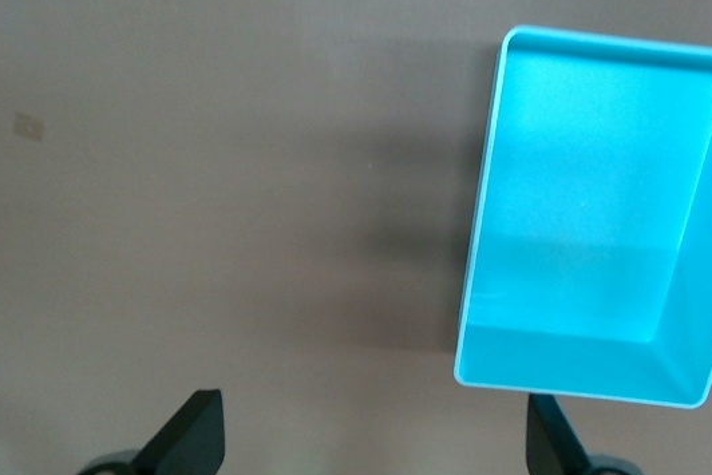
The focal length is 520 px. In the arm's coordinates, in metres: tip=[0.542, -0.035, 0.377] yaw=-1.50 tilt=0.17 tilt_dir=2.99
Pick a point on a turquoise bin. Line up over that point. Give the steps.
Turquoise bin: pixel (639, 153)
Going straight down, the gripper lands at: (413, 172)
Gap right in the image ≈ 0.225 m
Gap up in the image ≈ 0.018 m
Image right, in the arm's axes = (cos(yaw), sin(yaw)) = (cos(-1.50), sin(-1.50)) = (0.071, -0.997)
Image up, in the arm's axes = (-sin(yaw), cos(yaw)) = (0.997, 0.071)
Move = gap right * image right + gap up * image up = 0.225 * (0.071, -0.997) + 0.018 * (0.997, 0.071) = (0.034, -0.223) m
Goal = tip + move = (0.542, -0.035) + (0.034, -0.223) = (0.576, -0.258) m
Distance to move = sqrt(0.034^2 + (-0.223)^2) = 0.226 m
Lined up before moving (within 0.02 m)? 0.226 >= 0.02, so no
